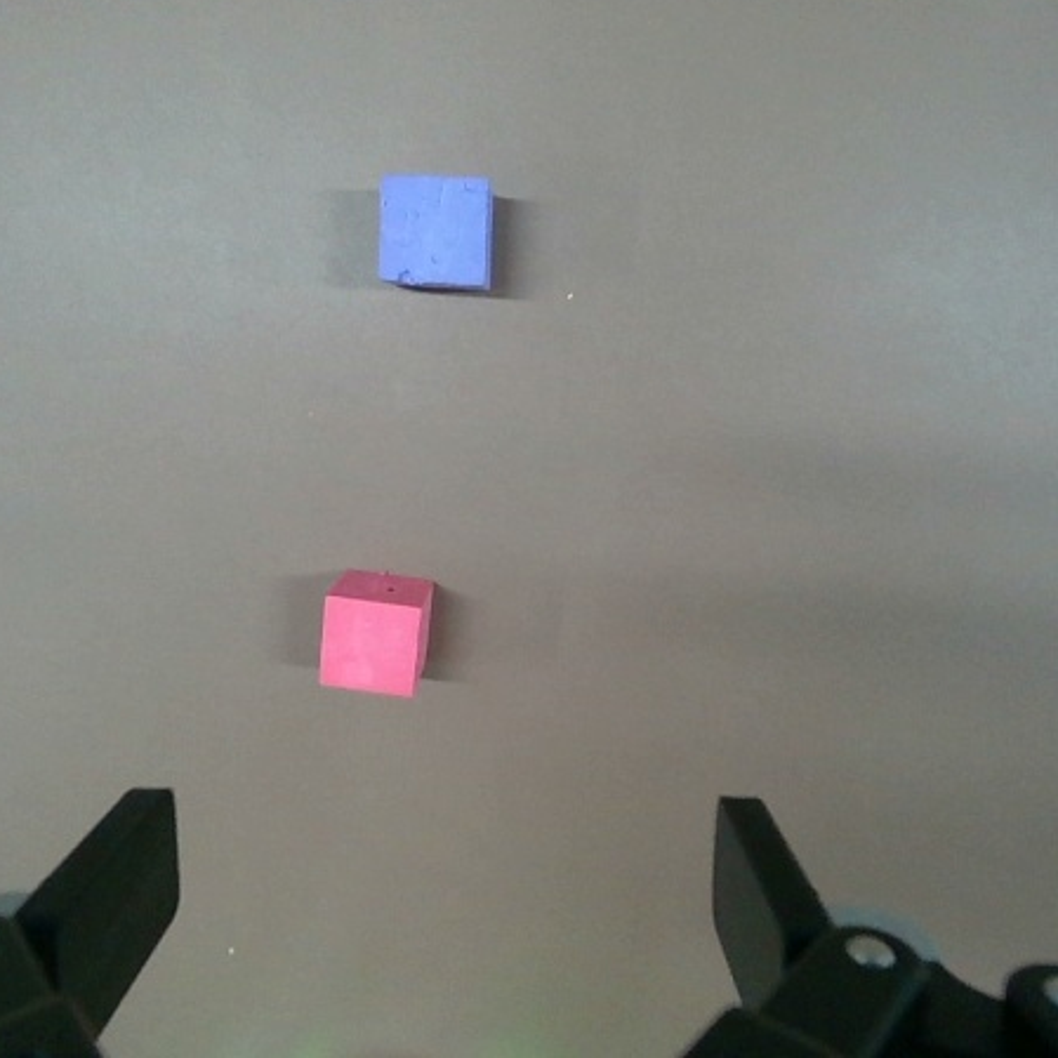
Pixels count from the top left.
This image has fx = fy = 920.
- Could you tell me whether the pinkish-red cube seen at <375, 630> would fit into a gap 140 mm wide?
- yes
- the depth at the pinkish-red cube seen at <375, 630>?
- 561 mm
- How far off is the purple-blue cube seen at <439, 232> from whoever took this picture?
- 516 mm
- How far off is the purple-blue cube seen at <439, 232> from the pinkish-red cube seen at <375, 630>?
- 239 mm
